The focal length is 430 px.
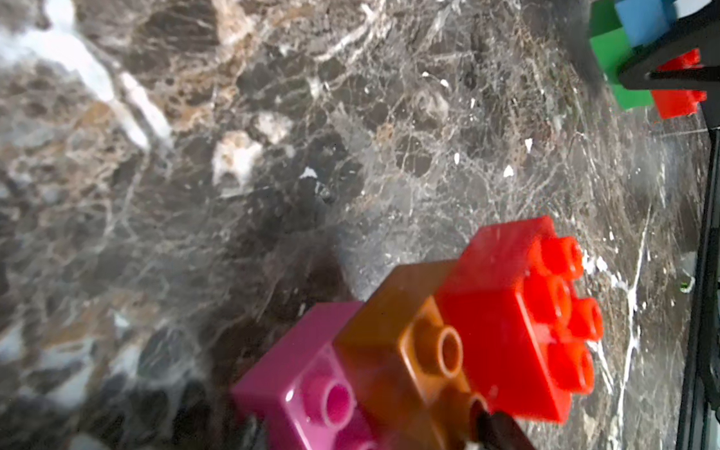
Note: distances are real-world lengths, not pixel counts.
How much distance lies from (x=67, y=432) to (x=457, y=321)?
0.256 feet

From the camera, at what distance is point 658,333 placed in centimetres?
32.9

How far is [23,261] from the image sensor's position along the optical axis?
81 millimetres

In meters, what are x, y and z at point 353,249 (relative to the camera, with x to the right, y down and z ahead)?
(-0.002, 0.006, 0.135)

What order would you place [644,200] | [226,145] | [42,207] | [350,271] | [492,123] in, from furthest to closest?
[644,200] → [492,123] → [350,271] → [226,145] → [42,207]

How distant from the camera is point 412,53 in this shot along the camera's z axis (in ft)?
0.534

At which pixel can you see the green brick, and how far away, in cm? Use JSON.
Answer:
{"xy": [610, 39], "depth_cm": 24.5}

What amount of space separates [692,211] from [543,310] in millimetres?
484

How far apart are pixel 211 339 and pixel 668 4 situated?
27.5 centimetres

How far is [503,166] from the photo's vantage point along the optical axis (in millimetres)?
200

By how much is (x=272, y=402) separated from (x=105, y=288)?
0.040 m

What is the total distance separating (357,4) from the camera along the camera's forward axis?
5.69 inches

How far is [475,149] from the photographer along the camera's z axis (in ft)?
0.609

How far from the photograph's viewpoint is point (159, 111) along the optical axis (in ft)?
0.324

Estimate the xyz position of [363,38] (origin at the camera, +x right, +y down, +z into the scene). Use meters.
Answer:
(0.001, -0.061, 0.145)

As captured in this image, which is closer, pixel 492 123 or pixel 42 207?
pixel 42 207

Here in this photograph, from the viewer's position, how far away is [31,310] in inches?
3.22

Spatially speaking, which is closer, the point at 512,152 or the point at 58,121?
the point at 58,121
